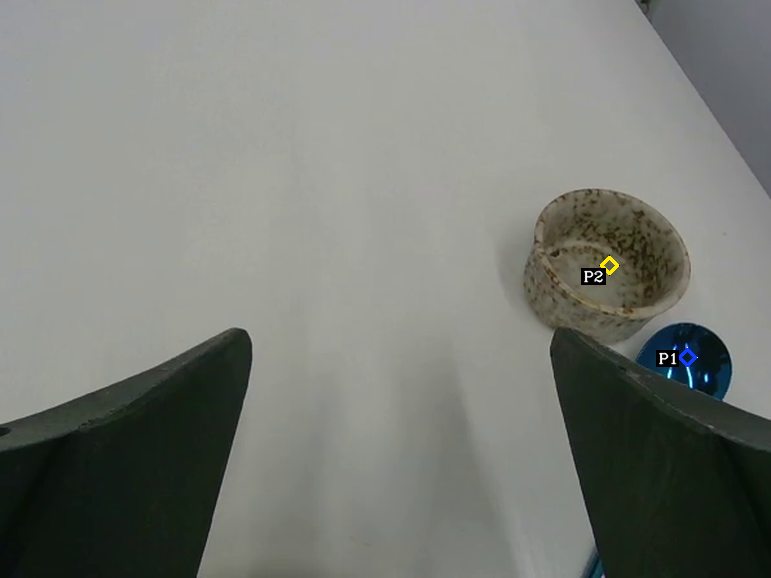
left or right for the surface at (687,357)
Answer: right
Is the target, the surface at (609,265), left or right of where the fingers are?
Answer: right
